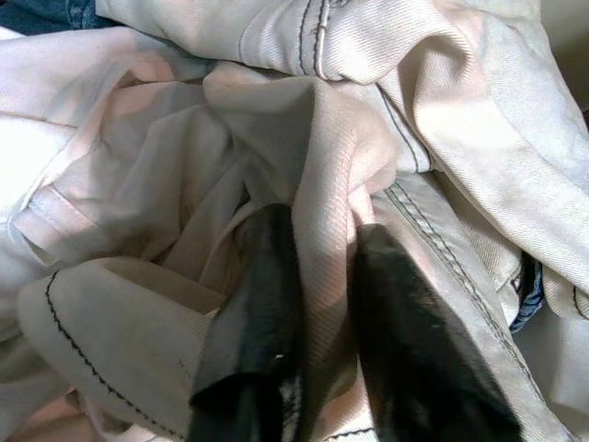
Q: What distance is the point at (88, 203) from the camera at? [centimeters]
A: 12.6 cm
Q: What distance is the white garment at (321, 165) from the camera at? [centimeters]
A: 7.7 cm
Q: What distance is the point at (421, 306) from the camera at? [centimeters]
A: 6.1 cm
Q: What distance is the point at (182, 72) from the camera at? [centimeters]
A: 14.6 cm
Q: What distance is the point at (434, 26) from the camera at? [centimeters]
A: 9.8 cm
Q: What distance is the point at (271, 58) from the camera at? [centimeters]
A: 10.9 cm
